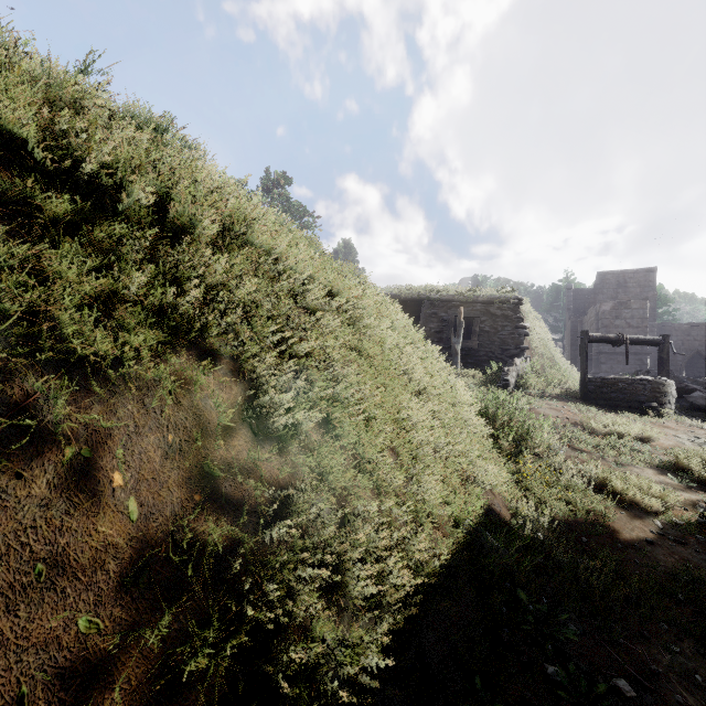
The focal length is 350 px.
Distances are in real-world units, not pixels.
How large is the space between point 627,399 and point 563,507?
6499 mm

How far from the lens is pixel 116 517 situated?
130cm

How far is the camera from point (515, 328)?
12.2m

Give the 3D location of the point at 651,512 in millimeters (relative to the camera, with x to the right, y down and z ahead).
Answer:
(3370, 1800, 3986)

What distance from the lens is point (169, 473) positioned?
1.47 metres

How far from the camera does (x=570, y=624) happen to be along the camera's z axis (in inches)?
94.4

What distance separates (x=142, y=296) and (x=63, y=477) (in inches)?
32.1

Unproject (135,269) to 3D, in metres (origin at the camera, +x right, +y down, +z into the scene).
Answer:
(-1.04, -0.40, 1.69)

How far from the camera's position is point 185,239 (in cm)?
173

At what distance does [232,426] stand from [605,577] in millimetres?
3049

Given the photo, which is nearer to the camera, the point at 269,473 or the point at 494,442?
the point at 269,473

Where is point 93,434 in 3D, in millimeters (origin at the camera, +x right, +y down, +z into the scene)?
(-982, 306, 1334)

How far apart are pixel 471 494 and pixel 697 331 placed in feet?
121

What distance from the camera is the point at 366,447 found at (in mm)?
2418

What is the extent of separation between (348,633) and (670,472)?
228 inches

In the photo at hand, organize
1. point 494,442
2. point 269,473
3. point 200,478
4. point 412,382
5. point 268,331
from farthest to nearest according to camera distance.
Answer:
point 494,442, point 412,382, point 268,331, point 269,473, point 200,478

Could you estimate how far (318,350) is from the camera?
2547mm

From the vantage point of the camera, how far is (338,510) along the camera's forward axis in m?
1.72

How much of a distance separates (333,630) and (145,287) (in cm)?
175

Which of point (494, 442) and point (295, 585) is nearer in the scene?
point (295, 585)

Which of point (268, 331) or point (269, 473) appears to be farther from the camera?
point (268, 331)

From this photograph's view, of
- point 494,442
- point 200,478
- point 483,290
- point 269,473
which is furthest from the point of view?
point 483,290

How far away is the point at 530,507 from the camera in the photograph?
3857 millimetres
